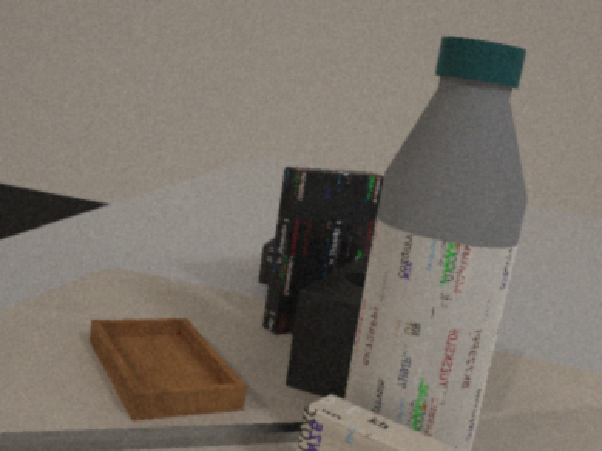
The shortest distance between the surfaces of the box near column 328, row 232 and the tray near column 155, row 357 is 2.0 inches.
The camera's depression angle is 11°.
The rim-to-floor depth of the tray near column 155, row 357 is 0.3 inches.
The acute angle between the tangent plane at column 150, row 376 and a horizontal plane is 0°.
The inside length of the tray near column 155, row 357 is 3.1 inches.
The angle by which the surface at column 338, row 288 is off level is 1°.
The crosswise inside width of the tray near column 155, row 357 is 1.6 inches.
